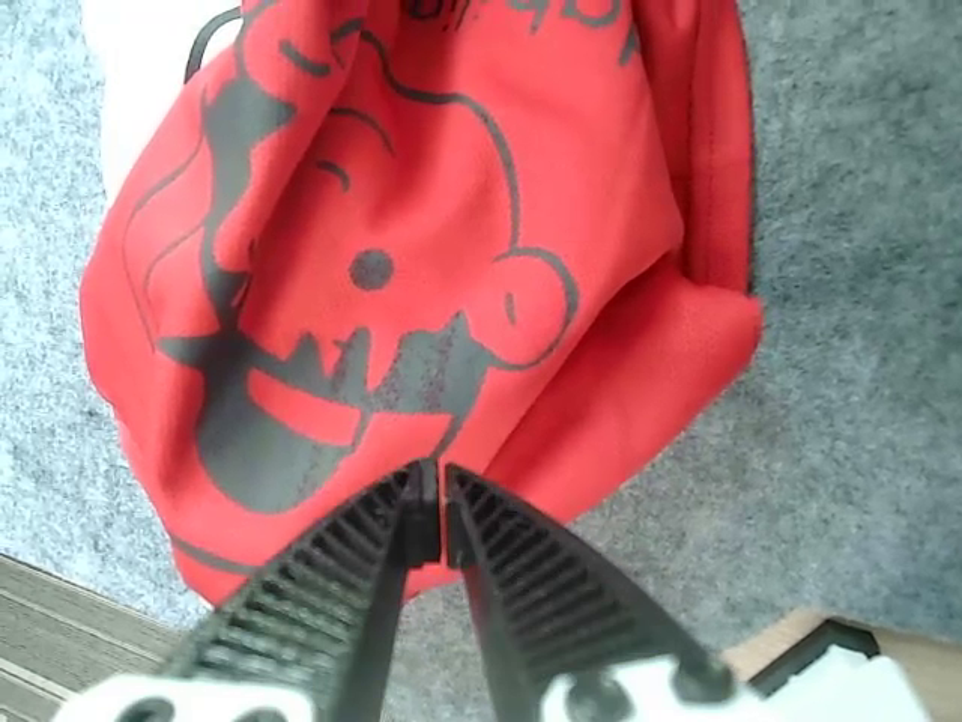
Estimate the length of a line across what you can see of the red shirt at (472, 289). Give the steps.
Real size ~ 19.3 cm
Endpoints: (82, 308), (747, 276)
Apparent size = sqrt((747 - 82)**2 + (308 - 276)**2) = 666 px
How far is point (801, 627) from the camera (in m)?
0.212
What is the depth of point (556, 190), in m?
0.151
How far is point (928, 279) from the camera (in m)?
0.189
